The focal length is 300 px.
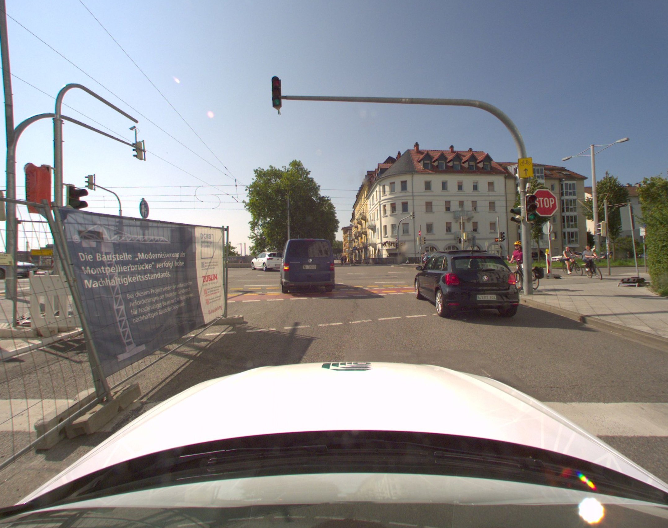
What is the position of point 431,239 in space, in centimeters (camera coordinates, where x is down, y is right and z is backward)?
(-393, 1557, -4716)

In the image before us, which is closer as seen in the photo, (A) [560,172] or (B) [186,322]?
(B) [186,322]

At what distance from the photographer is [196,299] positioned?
5.13m

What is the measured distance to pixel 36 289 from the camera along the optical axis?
17.4 ft

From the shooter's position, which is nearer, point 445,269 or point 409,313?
point 445,269

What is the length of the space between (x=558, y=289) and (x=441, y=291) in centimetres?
689

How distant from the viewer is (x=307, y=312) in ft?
24.1

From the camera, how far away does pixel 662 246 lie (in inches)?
332

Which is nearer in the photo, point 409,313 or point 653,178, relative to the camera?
point 409,313

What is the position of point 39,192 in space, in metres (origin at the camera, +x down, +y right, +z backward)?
(-1.39, -5.78, -5.96)

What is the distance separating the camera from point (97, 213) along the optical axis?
3309 millimetres

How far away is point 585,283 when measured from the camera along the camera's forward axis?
1231cm

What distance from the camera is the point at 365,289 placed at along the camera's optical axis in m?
11.8

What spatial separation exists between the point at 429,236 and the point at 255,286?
39326mm

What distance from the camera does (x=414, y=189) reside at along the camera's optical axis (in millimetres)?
46711

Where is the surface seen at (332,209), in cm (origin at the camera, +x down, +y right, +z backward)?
(-1030, -26, -5664)

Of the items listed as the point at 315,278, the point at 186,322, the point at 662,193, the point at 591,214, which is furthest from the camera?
the point at 591,214

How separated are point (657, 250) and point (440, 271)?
771cm

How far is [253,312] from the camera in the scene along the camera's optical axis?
24.0ft

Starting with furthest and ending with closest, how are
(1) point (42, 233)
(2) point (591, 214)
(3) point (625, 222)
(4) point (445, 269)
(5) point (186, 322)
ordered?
(2) point (591, 214) > (3) point (625, 222) > (4) point (445, 269) > (5) point (186, 322) > (1) point (42, 233)

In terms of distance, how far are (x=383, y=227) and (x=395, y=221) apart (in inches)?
114

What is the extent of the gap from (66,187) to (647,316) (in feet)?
40.5

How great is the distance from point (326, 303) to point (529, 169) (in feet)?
24.9
